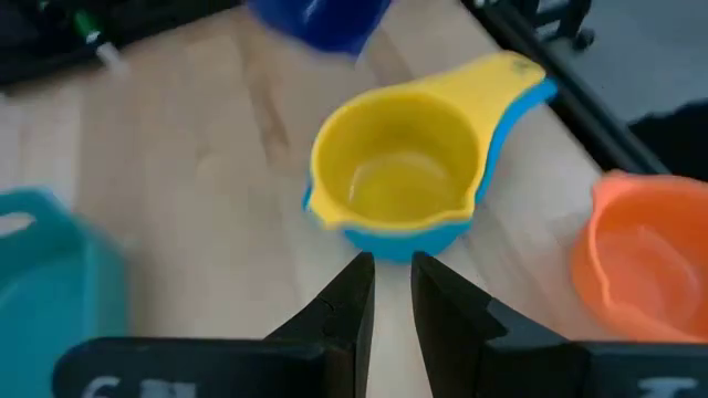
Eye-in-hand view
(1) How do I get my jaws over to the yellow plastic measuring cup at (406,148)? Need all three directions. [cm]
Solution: 1.9 centimetres to the right, 1.3 centimetres up, 11.6 centimetres forward
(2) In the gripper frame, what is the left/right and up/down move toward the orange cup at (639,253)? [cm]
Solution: 13.2 centimetres to the right, 3.0 centimetres down
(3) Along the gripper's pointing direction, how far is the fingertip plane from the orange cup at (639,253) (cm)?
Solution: around 6.3 centimetres
